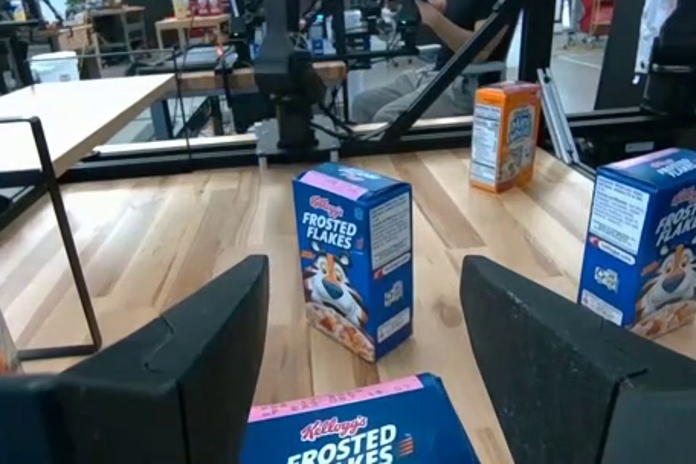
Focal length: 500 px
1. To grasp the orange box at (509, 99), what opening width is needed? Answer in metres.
0.079 m
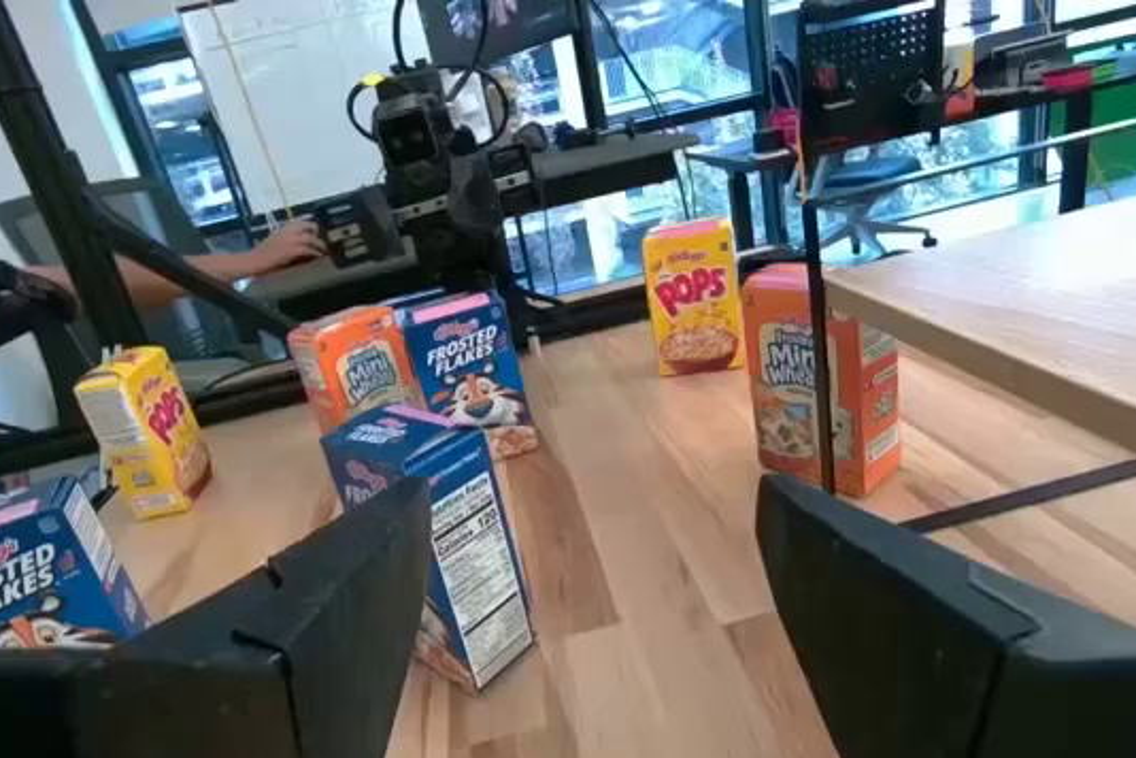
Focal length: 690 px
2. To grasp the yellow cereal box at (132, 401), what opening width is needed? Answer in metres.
0.075 m
